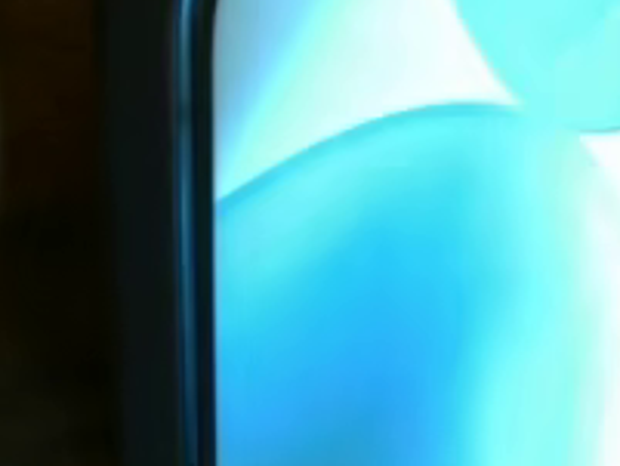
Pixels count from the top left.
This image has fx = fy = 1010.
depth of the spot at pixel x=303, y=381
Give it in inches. 3.0in
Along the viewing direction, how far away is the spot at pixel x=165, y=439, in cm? 7.4cm
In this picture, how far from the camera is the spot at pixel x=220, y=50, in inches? 2.6in
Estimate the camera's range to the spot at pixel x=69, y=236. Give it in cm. 9.2cm
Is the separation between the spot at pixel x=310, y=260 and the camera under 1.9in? no
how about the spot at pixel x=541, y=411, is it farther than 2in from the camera yes
